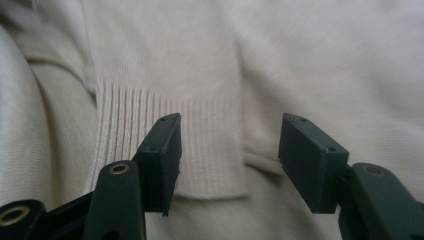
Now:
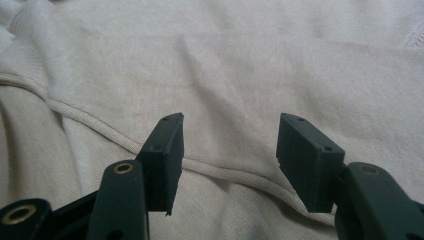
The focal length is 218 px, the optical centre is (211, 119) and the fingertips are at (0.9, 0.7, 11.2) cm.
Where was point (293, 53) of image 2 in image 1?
[357, 30]
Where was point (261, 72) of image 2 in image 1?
[317, 53]
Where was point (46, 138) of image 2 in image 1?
[84, 119]
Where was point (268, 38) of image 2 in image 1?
[324, 12]
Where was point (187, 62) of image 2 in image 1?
[234, 37]
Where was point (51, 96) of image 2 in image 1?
[88, 77]
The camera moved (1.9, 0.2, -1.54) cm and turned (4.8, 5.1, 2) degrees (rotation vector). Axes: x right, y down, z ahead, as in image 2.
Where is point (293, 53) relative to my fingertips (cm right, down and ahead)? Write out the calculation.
Match in image 1: (357, 30)
Lens distortion: small
Without the rotation = (357, 30) rotated by (-4.8, -5.1, -2) degrees = (324, 50)
Shift in x = 324 - 293 = 31 px
Pixels from centre = 324 - 211 = 113 px
Depth = (focal length × move right - pixels from centre × move ahead) / shift = (218 × 1.9 - 113 × (-1.54)) / 31 = (414.2 - (-174.02)) / 31 = 588.22 / 31 = 19.0 cm
Right of the camera = (x - centre x) × depth / focal length = (293 - 211) × 19.0 / 218 = 7.1 cm
Down from the camera = (y - centre y) × depth / focal length = (53 - 119) × 19.0 / 218 = -5.8 cm
Offset = (right, down, depth) - fingertips = (7.1, -5.8, 19.0) - (0.9, 0.7, 11.2) = (6.2, -6.5, 7.8) cm
Would the fingertips close on that exact spot? no
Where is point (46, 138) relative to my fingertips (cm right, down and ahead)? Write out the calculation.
Match in image 1: (84, 119)
Lens distortion: small, but the point shifts too little to triangulate reliably
Estimated depth ≈ 15.7 cm
Right of the camera = (x - centre x) × depth / focal length = (46 - 211) × 15.7 / 218 = -11.9 cm
Down from the camera = (y - centre y) × depth / focal length = (138 - 119) × 15.7 / 218 = 1.4 cm
Offset = (right, down, depth) - fingertips = (-11.9, 1.4, 15.7) - (0.9, 0.7, 11.2) = (-12.8, 0.7, 4.5) cm
Would the fingertips close on that exact spot? no
